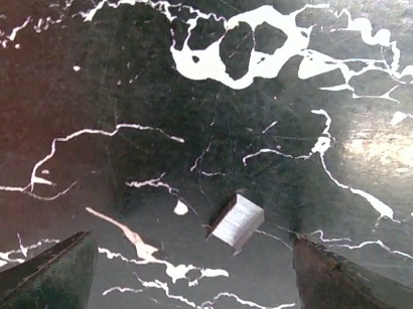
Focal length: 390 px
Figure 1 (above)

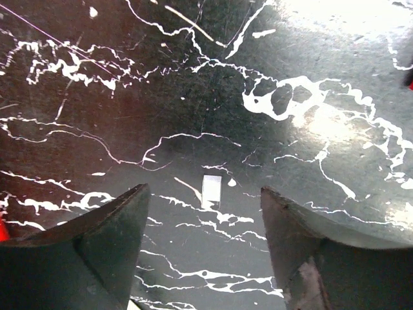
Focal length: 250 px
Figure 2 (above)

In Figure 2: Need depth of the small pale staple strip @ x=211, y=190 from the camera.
6.9 inches
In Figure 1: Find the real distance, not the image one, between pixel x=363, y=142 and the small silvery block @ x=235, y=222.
2.2 inches
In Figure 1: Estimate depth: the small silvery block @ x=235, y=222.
6.0 inches
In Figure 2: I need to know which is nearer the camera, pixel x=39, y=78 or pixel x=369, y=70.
pixel x=369, y=70
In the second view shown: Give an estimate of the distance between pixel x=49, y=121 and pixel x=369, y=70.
7.6 inches
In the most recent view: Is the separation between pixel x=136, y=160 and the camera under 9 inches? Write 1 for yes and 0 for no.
1
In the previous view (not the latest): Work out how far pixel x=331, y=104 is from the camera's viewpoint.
5.3 inches
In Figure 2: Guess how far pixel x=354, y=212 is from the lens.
6.6 inches
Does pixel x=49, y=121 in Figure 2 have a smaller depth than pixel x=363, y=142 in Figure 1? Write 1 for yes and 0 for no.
0
